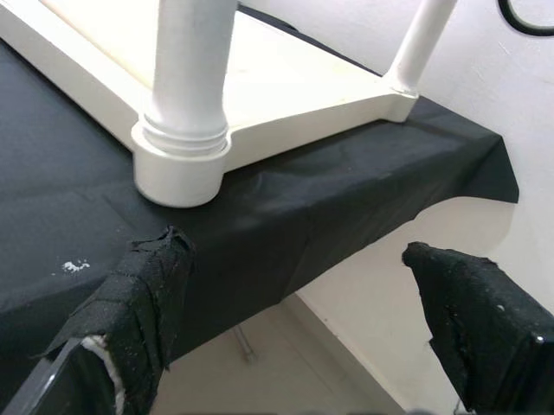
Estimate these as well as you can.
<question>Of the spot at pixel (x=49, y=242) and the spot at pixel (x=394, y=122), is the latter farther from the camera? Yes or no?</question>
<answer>yes</answer>
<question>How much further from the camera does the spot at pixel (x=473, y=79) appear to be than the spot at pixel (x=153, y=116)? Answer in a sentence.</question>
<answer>Behind the spot at pixel (x=153, y=116), at a greater camera distance, sits the spot at pixel (x=473, y=79), by 0.350 metres.</answer>
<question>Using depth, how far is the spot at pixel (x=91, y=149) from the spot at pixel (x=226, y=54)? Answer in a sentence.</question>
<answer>The Euclidean distance from the spot at pixel (x=91, y=149) to the spot at pixel (x=226, y=54) measures 0.103 metres.</answer>
